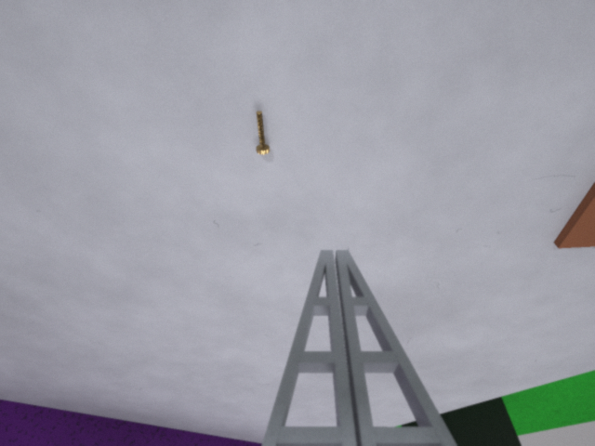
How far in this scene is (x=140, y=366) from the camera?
1.255 ft

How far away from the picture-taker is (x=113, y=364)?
38.1cm

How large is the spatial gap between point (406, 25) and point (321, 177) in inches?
3.22

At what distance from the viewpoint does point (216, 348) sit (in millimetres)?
341

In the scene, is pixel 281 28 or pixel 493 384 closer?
pixel 281 28

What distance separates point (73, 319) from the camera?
30.3 centimetres

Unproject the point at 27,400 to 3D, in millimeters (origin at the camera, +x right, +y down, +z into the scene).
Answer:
(-442, 292, 498)

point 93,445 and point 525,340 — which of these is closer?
point 525,340

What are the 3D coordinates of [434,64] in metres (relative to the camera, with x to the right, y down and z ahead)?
(0.060, -0.070, 0.134)

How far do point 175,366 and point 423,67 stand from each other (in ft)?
1.331

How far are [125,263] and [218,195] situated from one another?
110 millimetres

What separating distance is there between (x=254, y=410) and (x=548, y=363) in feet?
1.352

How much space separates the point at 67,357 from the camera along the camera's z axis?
0.369 m

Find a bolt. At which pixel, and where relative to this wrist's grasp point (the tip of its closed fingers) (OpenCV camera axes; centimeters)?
(260, 127), offset (-2.8, -5.6, 6.9)

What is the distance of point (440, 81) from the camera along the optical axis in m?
0.139

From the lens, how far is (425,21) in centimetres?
12.3

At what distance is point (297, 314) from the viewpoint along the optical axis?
0.931ft

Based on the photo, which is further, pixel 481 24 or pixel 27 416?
pixel 27 416
